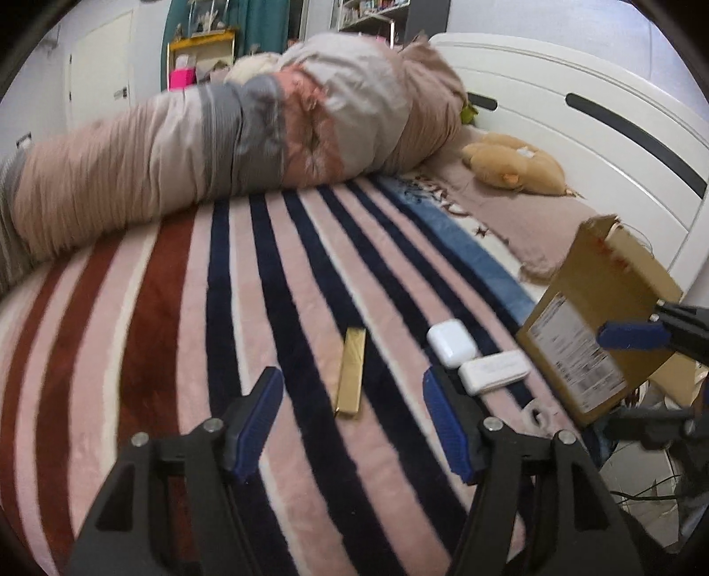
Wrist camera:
Given the striped blanket near (155, 355) and the spot at pixel (192, 200), the farther one from the lens is the spot at pixel (192, 200).
Given the spot at pixel (401, 221) and the spot at pixel (567, 165), the farther one from the lens is the spot at pixel (567, 165).
Given the spot at pixel (429, 269) and the spot at pixel (527, 120), the farther one from the lens is the spot at pixel (527, 120).
Given the spot at pixel (564, 336) and the spot at pixel (415, 280), the farther one from the lens is the spot at pixel (415, 280).
The distance separating the spot at pixel (429, 269) and the striped blanket near (155, 355) is roughly 356 millimetres.
